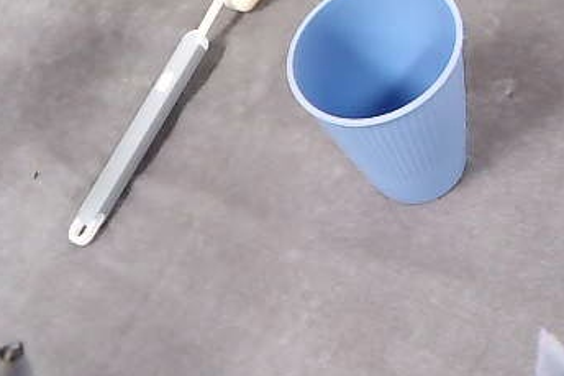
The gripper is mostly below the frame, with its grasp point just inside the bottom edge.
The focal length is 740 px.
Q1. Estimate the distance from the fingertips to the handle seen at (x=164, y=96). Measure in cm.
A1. roughly 38.9 cm

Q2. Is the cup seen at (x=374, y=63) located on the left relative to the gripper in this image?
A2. nope

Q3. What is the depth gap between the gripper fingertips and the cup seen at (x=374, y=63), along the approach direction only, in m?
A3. roughly 0.284 m

